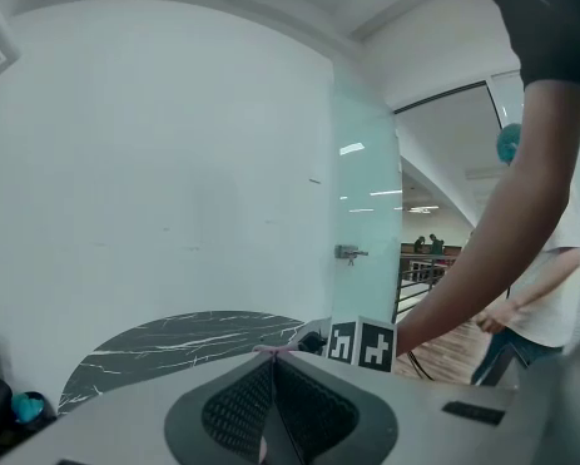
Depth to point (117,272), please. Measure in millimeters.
That's 574 millimeters.
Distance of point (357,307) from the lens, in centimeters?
Maybe 119.5 centimeters.
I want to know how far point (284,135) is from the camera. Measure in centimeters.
97.6 centimeters or so.
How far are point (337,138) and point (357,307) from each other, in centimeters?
Best guess: 111.0 centimeters.
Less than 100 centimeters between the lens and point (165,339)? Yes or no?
Yes
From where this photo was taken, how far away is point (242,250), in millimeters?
The depth is 856 millimeters.
